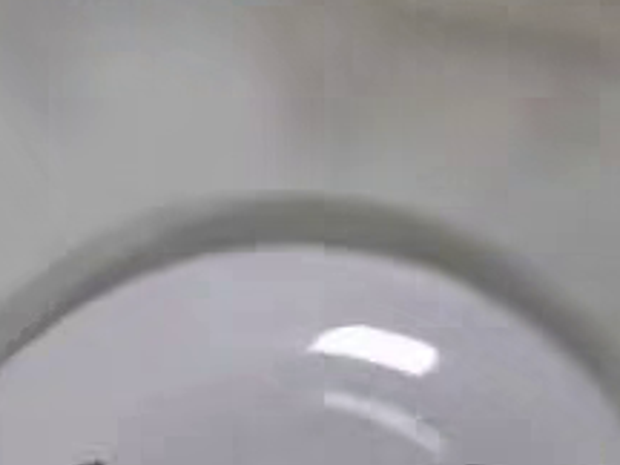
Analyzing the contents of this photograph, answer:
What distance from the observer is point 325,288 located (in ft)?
1.193

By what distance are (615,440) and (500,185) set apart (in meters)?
0.111

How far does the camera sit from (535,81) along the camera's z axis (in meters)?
0.408

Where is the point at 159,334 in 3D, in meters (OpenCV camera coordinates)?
(-0.057, 0.039, 0.355)

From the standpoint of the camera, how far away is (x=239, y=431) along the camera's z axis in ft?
1.201

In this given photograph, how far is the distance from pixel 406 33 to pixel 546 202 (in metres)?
0.091

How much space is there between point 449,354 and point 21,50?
20.9cm

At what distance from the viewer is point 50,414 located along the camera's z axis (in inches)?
13.62

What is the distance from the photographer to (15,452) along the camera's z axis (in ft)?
1.122

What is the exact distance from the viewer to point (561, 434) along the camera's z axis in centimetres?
37.9

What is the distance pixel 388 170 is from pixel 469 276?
0.054 m

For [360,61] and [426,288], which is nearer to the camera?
[426,288]

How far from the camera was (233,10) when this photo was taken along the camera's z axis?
0.394 meters

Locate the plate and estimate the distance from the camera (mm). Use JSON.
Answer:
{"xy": [179, 351], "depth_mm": 358}

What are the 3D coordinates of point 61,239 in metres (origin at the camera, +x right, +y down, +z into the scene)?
(-0.099, 0.003, 0.371)

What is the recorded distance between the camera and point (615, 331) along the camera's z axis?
1.311 feet
